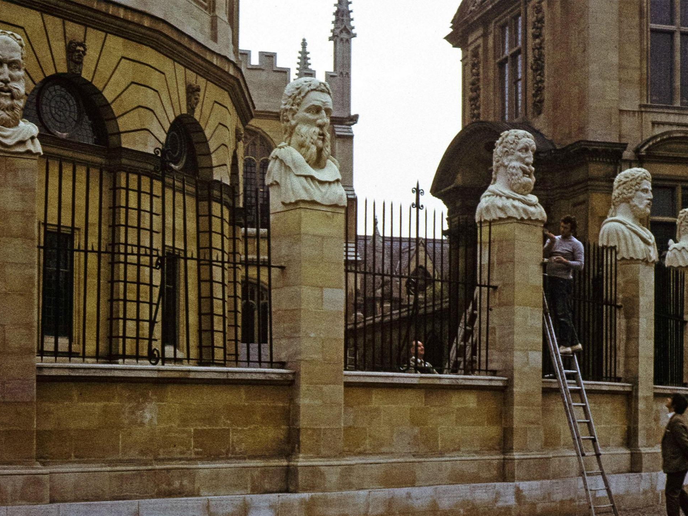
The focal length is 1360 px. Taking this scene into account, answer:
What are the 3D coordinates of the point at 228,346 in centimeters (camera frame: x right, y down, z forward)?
(-180, 139, 2139)

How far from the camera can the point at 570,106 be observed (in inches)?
1226

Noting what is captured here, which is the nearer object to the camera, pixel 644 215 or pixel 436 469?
pixel 436 469

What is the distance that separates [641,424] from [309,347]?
6.08 meters

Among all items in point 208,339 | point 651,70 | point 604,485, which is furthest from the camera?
point 651,70

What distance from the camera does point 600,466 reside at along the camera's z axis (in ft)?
51.0

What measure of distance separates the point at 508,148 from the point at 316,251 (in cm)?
342

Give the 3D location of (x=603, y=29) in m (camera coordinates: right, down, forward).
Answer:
(5.88, -5.16, 30.71)

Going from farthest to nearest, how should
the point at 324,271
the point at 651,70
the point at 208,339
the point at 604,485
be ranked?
the point at 651,70, the point at 208,339, the point at 604,485, the point at 324,271

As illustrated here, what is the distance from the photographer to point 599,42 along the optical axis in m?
30.6

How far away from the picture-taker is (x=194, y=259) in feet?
42.9

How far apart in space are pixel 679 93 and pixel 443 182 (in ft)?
20.7

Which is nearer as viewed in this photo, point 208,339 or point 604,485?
point 604,485

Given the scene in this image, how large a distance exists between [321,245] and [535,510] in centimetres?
425

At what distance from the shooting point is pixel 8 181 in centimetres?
1189

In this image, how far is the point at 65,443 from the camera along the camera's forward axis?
12065 mm

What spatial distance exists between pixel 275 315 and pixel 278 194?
3.98 ft

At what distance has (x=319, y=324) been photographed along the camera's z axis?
1347 cm

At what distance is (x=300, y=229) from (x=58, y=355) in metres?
2.75

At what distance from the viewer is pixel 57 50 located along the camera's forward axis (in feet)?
73.9

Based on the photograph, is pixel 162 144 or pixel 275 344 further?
pixel 162 144

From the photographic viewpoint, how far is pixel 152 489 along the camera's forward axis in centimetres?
1244

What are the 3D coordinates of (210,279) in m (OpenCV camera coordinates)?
(-1.24, 0.20, 12.72)
